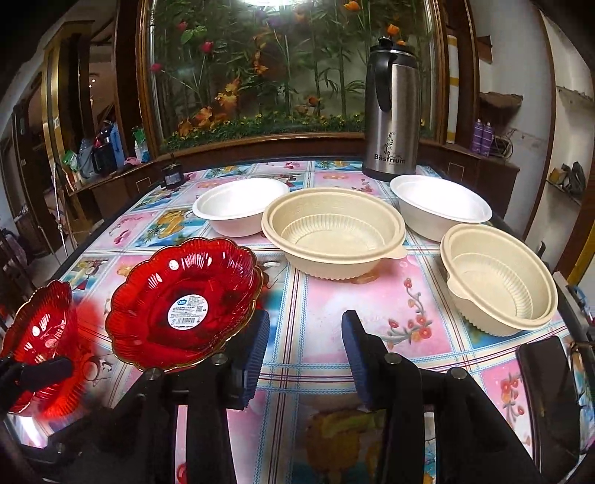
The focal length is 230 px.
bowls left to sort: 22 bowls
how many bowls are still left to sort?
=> 22 bowls
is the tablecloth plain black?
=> no, it's colourful and patterned
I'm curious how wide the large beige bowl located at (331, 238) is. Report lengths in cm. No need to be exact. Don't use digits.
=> Thirteen centimetres
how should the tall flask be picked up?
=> keep it upright and grip it firmly by its handle or body, in case there's hot liquid inside.
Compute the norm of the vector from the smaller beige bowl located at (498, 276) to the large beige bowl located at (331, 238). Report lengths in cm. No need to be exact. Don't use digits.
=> Twenty-two centimetres
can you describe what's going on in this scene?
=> a table with a colourful patterned cover holds red, white and beige bowls, with a tall metal flask standing towards the back. black gripper fingers reach in from the bottom edge. behind the table there's a big framed panel with flowers and greenery.
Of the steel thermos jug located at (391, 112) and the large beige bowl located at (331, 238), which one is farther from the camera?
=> The steel thermos jug
